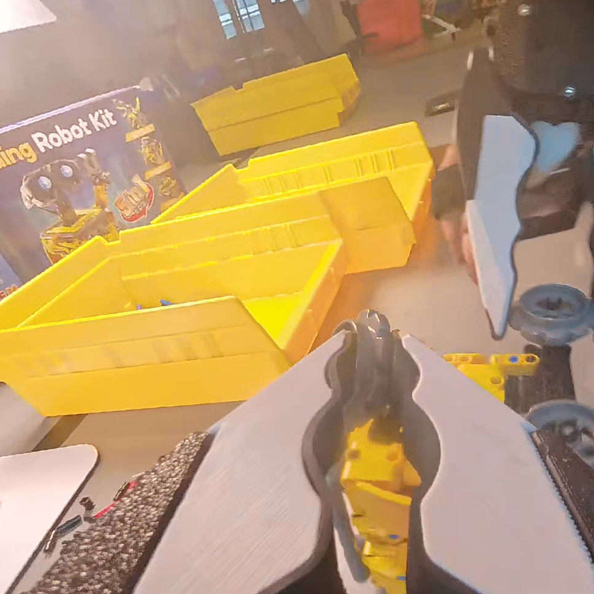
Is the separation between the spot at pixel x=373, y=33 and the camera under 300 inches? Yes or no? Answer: Yes
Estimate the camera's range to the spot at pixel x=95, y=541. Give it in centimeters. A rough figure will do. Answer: 7 centimeters
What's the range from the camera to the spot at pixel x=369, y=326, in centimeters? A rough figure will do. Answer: 15 centimeters
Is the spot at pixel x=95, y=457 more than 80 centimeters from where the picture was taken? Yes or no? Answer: No
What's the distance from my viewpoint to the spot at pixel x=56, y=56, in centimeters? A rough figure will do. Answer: 71 centimeters
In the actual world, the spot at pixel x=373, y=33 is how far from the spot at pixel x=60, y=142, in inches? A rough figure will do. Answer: 124 inches
